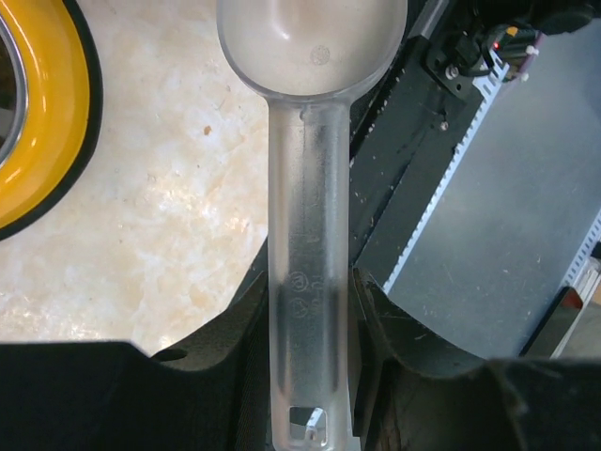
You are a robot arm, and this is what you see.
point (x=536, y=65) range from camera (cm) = 47
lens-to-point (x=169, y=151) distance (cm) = 31
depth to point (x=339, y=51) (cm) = 11
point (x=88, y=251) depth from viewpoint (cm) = 30
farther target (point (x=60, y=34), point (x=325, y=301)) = point (x=60, y=34)
